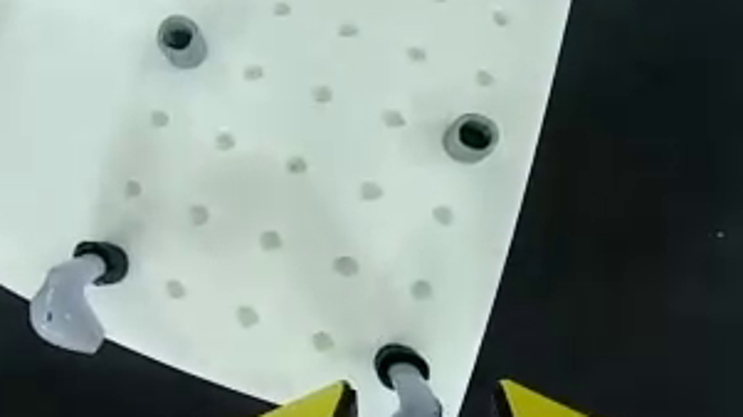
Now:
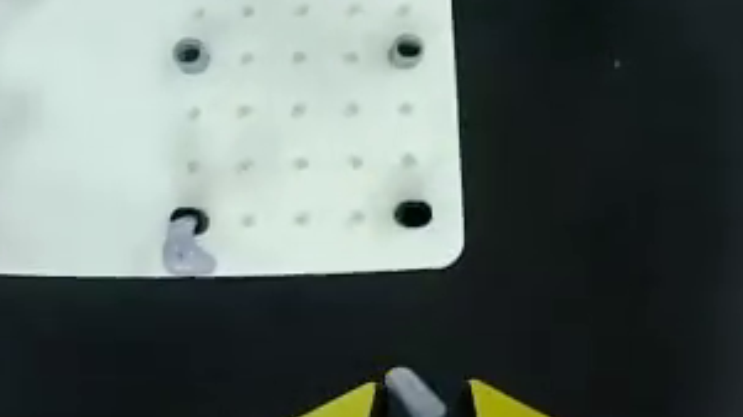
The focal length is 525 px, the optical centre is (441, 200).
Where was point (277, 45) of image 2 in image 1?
[301, 68]
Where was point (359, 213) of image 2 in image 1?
[328, 336]
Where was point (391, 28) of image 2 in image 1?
[460, 97]
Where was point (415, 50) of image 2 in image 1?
[483, 140]
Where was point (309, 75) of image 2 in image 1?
[329, 123]
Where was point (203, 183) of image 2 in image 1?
[137, 218]
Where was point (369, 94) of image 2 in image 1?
[400, 178]
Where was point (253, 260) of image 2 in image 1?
[165, 343]
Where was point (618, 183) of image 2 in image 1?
[675, 386]
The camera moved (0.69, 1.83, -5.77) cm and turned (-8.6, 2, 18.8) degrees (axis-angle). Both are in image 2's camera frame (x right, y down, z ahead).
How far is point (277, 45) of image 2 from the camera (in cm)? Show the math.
Same point in image 1: (301, 68)
Lens distortion: too large to triangulate
Estimated depth ≈ 18.2 cm
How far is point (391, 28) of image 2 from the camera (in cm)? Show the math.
Same point in image 1: (460, 97)
Lens distortion: too large to triangulate
Estimated depth ≈ 19.2 cm
